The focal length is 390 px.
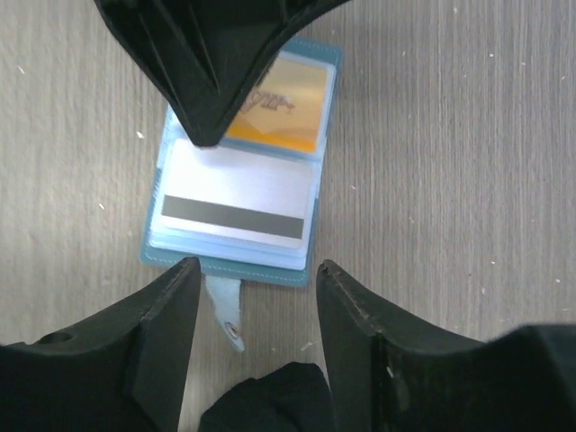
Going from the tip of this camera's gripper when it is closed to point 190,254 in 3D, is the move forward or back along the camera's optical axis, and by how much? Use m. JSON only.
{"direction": "forward", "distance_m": 0.083}

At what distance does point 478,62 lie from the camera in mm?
293

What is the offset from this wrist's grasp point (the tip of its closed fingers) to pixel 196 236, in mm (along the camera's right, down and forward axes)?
(-42, -8, 80)

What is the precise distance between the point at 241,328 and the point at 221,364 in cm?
2.5

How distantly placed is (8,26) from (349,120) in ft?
0.715

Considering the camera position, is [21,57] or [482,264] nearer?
[21,57]

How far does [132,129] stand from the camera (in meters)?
0.235

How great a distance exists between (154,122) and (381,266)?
0.176 m

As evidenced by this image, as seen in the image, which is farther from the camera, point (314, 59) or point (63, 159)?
point (314, 59)

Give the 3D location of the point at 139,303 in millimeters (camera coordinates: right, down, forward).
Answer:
(-37, 22, 95)

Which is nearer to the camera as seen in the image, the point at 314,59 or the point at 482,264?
the point at 314,59

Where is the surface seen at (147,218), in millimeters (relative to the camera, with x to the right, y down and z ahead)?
(-86, 1, 233)

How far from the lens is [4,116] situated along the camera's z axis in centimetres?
21.8

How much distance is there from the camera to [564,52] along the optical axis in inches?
12.22

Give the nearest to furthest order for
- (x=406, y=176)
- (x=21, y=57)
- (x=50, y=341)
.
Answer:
(x=50, y=341) < (x=21, y=57) < (x=406, y=176)

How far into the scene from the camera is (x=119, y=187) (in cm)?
23.2

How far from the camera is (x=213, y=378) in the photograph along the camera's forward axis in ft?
0.793

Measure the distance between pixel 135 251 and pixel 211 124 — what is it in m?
0.107

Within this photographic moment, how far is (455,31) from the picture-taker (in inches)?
11.38

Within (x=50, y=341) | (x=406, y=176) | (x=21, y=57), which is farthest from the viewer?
(x=406, y=176)

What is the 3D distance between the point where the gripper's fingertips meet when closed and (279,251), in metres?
0.089

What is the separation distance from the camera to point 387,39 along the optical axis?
0.906 feet

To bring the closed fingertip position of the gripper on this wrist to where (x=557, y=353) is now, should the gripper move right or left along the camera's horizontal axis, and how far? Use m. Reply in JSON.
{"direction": "right", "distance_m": 0.035}

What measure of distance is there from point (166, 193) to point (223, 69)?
102 millimetres

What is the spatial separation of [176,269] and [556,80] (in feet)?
1.064

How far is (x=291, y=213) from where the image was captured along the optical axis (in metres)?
0.244

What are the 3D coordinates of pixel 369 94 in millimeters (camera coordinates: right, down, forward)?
(55, -84, 272)
